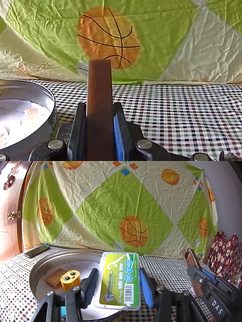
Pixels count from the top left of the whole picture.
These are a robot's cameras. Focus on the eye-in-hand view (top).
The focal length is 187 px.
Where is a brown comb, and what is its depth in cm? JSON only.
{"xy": [100, 82], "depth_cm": 12.1}
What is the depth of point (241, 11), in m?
0.370
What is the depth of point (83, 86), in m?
0.506
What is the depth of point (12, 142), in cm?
22.4
